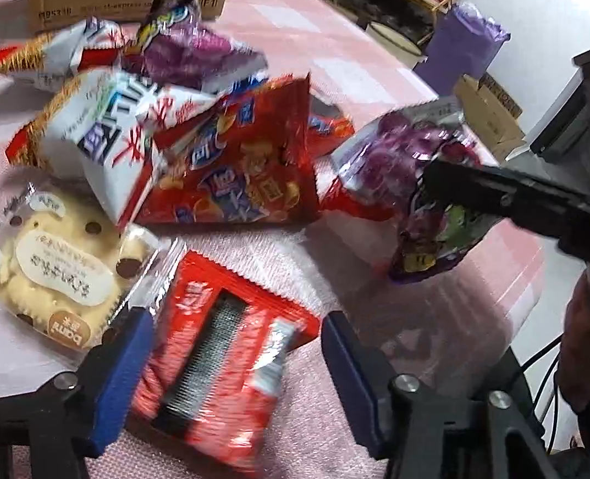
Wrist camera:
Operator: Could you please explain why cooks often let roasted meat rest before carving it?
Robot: Resting lets the juices settle back through the meat, so less runs out when it is carved.
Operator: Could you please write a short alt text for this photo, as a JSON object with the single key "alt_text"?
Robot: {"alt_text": "A robot gripper with blue-grey fingers over a table scattered with colourful shiny packets"}
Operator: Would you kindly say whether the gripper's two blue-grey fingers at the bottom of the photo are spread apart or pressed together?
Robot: The two fingers are spread apart.
Operator: Distance of the red packet seen at (x=218, y=373) relative to the spot at pixel (x=480, y=303)?
Robot: 209 mm
Operator: Is the red packet seen at (x=218, y=373) farther from the camera than the spot at pixel (x=202, y=135)?
Robot: no
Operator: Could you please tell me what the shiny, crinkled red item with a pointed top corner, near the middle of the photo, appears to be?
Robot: It appears to be a wrapped snack packet.
Operator: Is the camera more than 120 mm away from the spot at pixel (x=480, y=303)?
Robot: yes
